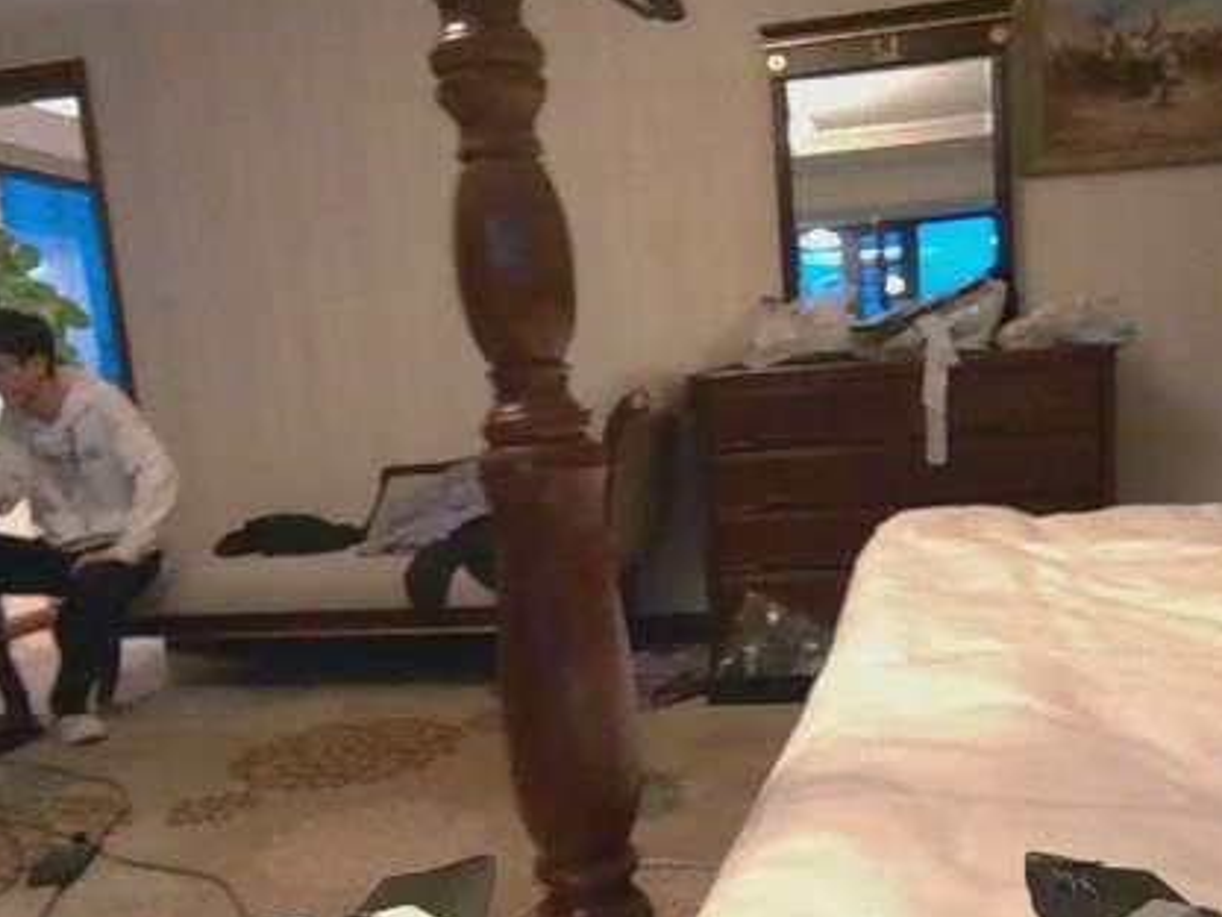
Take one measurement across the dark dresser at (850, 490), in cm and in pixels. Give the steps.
Actual size ≈ 113.3 cm
Endpoints: (708, 504), (1112, 466)
Apparent size = sqrt((1112 - 708)^2 + (504 - 466)^2) = 406 px
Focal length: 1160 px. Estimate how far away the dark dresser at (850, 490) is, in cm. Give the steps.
Depth = focal length * actual size / apparent size = 1160 * 113.3 / 406 = 323.7 cm
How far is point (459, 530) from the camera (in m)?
3.430
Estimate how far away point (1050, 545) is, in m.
1.556
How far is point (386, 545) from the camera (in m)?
3.775
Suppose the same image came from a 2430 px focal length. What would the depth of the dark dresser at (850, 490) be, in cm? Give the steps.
Depth = focal length * actual size / apparent size = 2430 * 113.3 / 406 = 678.1 cm
